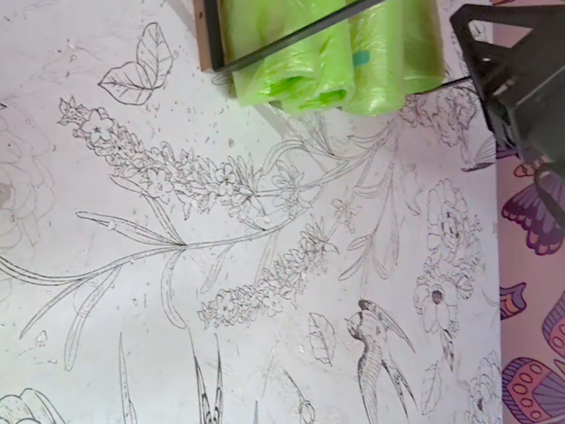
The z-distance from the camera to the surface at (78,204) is 11 inches.
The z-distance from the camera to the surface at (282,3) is 13 inches.
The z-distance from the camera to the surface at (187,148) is 13 inches.
